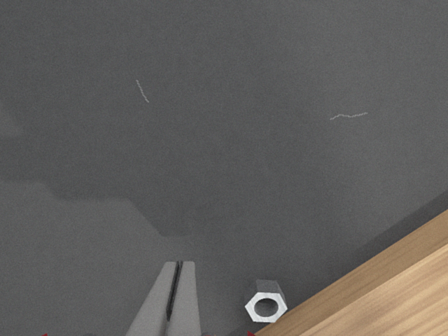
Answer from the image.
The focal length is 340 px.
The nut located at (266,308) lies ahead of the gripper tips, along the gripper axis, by 1.2 cm.
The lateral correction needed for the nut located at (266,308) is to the right.
